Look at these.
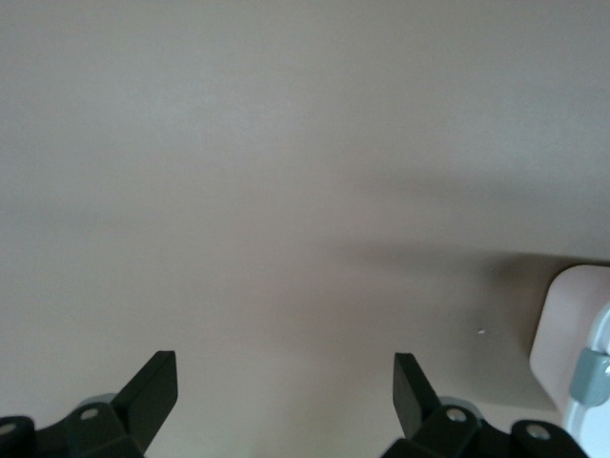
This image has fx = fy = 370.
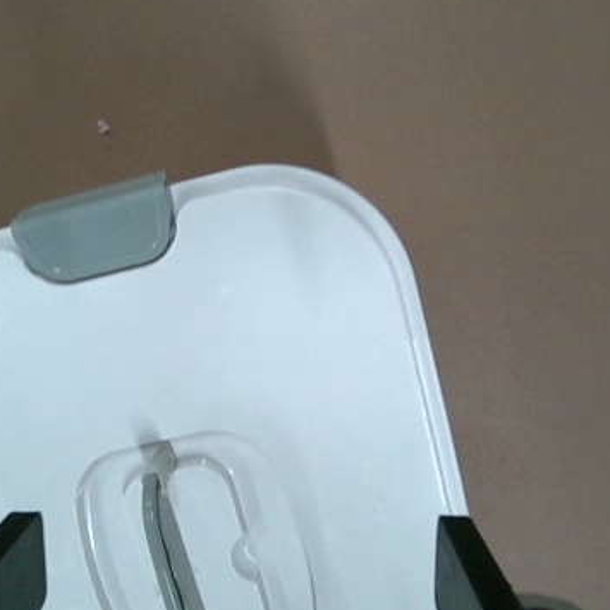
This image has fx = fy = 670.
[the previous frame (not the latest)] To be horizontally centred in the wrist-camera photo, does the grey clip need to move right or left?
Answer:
left
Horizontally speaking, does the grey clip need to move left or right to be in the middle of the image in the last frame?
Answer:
right
